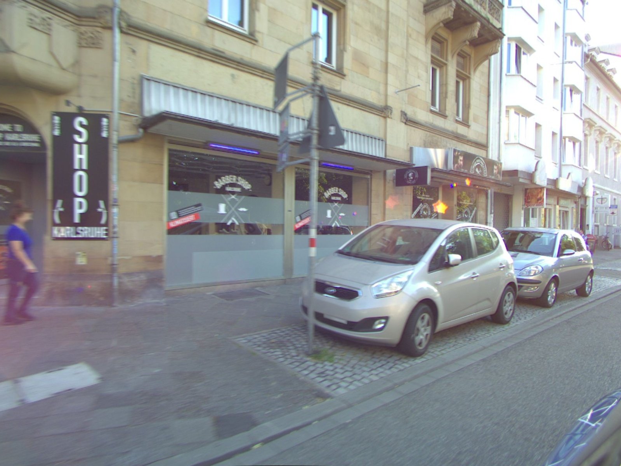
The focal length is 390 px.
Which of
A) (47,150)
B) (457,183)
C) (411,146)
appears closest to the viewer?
(47,150)

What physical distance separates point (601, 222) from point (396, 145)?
80.0ft

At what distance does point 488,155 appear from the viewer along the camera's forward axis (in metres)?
13.5

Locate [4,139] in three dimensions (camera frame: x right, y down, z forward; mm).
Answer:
(-5013, -1478, 5936)

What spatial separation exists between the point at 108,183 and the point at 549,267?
323 inches

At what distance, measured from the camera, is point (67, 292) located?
592 cm

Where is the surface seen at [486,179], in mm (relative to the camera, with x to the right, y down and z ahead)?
(6039, -1763, 13758)

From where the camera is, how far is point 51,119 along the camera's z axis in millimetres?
5891

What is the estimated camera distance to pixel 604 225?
28.9 meters

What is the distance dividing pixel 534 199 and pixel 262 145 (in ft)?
50.9

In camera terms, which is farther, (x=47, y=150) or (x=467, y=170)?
(x=467, y=170)

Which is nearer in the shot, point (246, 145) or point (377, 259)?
point (377, 259)

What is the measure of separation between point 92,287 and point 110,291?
29cm

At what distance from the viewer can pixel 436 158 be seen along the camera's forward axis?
1229 centimetres

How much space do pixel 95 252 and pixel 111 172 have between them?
1.29m

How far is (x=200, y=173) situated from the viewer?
41.9ft

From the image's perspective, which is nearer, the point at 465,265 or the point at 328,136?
the point at 328,136

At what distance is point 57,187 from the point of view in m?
5.92

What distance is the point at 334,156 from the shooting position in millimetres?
9082

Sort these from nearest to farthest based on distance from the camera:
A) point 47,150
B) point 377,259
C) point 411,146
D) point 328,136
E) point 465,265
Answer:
point 328,136 → point 377,259 → point 465,265 → point 47,150 → point 411,146

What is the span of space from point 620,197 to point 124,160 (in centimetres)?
3847

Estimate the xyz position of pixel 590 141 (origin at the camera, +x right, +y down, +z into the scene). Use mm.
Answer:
(18278, -5773, 26686)

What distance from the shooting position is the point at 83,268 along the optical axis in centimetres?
603
